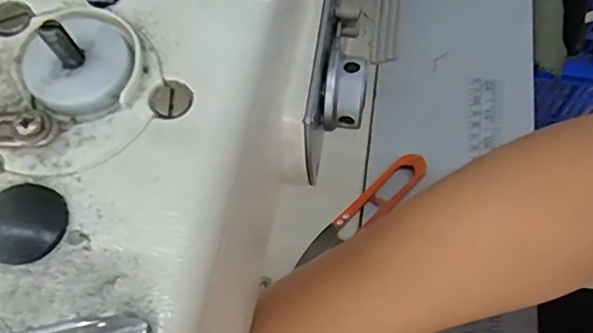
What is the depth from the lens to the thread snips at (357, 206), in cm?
37.4
